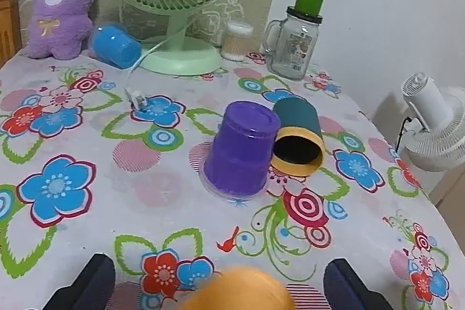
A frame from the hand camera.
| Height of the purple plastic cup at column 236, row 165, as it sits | 80 millimeters |
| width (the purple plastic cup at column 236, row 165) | 57 millimeters |
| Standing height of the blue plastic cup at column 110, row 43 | 66 millimeters |
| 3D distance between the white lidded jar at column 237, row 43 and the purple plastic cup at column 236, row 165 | 388 millimeters |
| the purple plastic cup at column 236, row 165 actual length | 96 millimeters |
